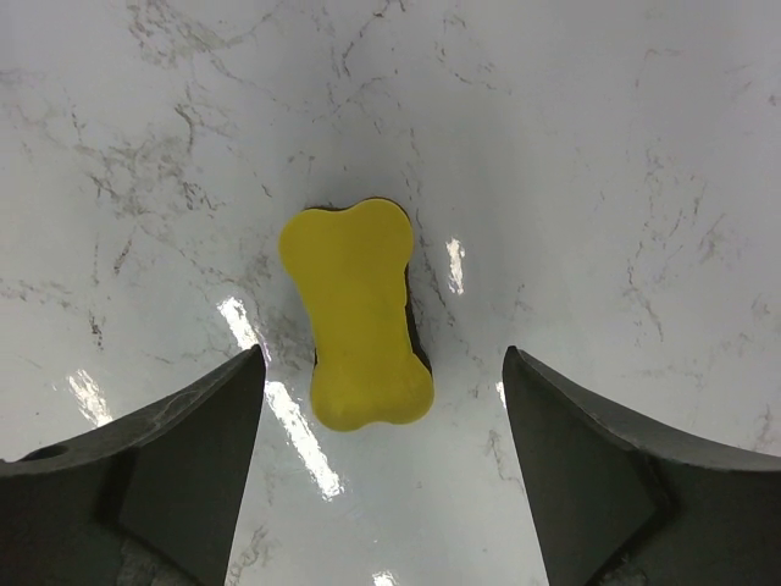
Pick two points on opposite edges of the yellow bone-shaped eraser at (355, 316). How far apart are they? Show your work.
Actual size: about 6.8 cm
Edge pixels: (341, 209), (370, 422)
Apparent size = sqrt((370 - 341)^2 + (422 - 209)^2) = 215 px
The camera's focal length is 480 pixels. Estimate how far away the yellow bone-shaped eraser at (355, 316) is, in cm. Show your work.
Distance from the camera = focal length * actual size / apparent size = 480 * 6.8 / 215 = 15.2 cm
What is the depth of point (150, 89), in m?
0.15
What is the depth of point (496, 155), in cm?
15.0
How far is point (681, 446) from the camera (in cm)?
7.6
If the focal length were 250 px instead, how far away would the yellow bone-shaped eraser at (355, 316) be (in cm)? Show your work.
Distance from the camera = focal length * actual size / apparent size = 250 * 6.8 / 215 = 7.9 cm
